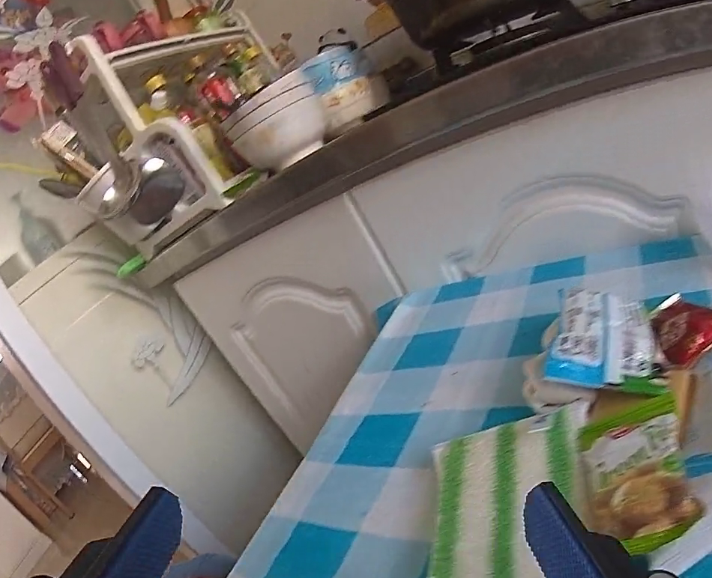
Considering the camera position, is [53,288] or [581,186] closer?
[581,186]

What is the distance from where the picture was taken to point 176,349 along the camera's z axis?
2.735 ft

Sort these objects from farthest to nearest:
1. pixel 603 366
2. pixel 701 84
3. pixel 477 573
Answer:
pixel 701 84
pixel 603 366
pixel 477 573

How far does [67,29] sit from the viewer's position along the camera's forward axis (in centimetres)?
75.4

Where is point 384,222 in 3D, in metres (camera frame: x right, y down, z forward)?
(0.032, -0.076, 0.521)

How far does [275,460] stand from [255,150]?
2.187 feet

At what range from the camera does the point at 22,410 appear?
1989 millimetres

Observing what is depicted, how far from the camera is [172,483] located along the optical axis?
74.6cm

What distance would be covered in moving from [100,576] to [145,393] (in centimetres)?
78.4

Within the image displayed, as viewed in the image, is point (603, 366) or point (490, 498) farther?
point (603, 366)

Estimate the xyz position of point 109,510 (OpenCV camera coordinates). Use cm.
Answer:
(-126.3, 106.6, 188.9)

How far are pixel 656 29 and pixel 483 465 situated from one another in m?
0.358

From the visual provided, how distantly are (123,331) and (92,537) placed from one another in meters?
1.694

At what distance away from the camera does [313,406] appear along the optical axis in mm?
773

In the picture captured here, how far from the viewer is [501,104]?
1.214 feet

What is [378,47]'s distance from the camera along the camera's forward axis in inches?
35.67

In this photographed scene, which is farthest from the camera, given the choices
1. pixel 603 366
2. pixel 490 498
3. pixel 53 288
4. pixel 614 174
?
pixel 53 288

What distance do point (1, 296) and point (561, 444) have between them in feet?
2.485

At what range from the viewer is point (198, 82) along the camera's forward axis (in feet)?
2.281

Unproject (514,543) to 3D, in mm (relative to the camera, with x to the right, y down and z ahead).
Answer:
(75, 115, 181)

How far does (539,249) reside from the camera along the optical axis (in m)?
0.452

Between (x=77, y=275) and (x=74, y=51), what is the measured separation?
15.45 inches

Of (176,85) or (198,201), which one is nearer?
(198,201)
